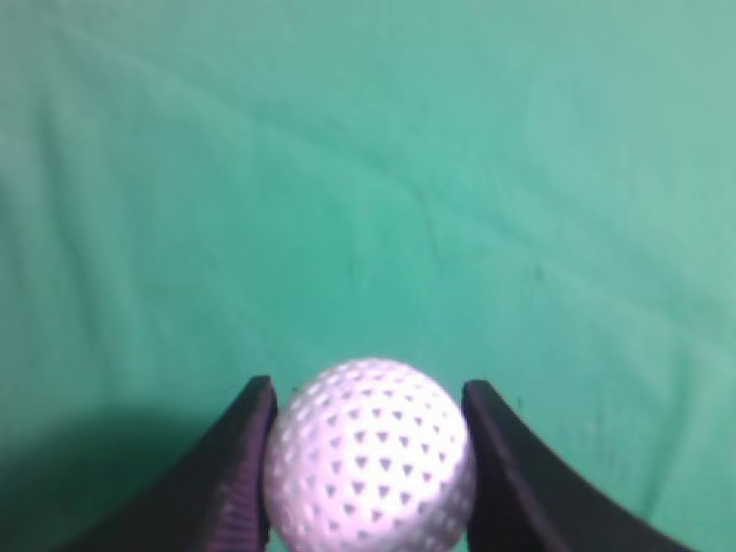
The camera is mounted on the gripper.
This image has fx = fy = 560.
- Give the 3D distance separating the ball at x=372, y=453 and point x=303, y=158. Use mm.
- roughly 167 millimeters
- Tell which is farther away: point x=522, y=101 or the ball at x=372, y=453.
- point x=522, y=101
- Quick one: point x=422, y=191 or point x=326, y=522, which is farther out from the camera?
- point x=422, y=191
- If you measured straight from point x=422, y=191 to point x=522, y=101 with a ruler, what would you get (mm)?
- roughly 54 millimeters
- What's the camera depth reading for point x=285, y=142 (mm)?
- roughly 239 millimeters
- What's the camera's distance to point x=303, y=158 (mm)?
- roughly 239 millimeters
- How much distance separates the camera from point x=339, y=252 (mm)?
- roughly 239 millimeters
